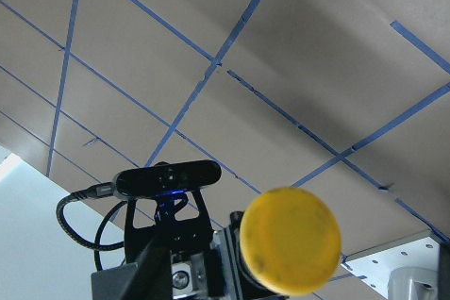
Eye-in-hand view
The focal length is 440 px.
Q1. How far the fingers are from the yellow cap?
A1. 1.0 centimetres

